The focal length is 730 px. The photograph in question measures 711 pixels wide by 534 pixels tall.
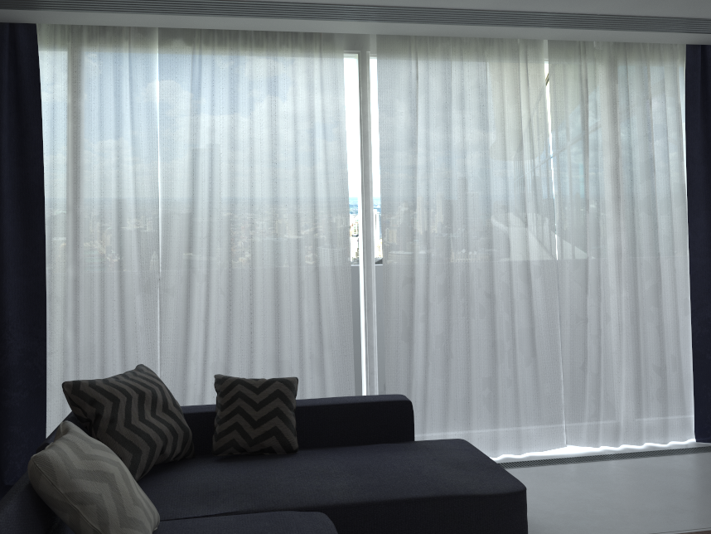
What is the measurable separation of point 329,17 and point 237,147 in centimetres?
92

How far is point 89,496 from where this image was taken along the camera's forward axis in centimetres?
219

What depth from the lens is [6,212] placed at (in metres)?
3.94

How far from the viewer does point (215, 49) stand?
4.21 meters

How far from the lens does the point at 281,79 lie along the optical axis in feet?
14.2

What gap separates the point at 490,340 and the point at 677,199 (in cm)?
158

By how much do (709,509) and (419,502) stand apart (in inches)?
62.6

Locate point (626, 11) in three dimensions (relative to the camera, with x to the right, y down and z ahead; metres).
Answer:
(1.51, -1.42, 3.96)

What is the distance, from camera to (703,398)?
4.77 metres

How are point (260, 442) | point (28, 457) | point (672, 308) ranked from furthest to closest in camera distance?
point (672, 308) > point (28, 457) > point (260, 442)

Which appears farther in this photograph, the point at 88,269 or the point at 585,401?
the point at 585,401

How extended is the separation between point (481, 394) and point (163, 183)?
7.44 feet

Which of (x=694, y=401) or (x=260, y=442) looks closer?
(x=260, y=442)

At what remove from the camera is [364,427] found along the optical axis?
12.3ft

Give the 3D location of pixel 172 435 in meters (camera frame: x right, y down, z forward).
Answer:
(-0.81, 0.74, 3.32)

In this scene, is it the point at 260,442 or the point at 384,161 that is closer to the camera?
the point at 260,442

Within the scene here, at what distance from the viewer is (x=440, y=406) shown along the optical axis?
4.45 metres

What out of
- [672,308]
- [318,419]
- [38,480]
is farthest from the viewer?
[672,308]

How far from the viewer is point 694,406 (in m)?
4.78

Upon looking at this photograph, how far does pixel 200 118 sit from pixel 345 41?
1030 mm

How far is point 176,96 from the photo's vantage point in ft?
13.7

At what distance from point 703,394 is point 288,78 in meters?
3.29

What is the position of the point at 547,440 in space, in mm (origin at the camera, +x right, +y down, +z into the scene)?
(1166, 1048, 4579)
